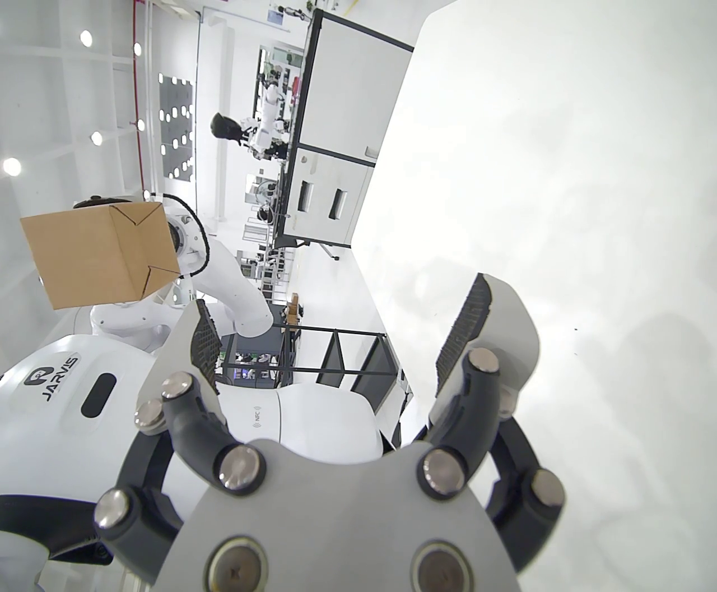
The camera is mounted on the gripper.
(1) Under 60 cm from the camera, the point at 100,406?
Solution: yes
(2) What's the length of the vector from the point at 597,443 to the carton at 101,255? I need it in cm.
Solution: 43.0 cm
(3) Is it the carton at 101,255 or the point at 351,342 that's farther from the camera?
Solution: the point at 351,342
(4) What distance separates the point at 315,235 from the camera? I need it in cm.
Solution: 113.0 cm
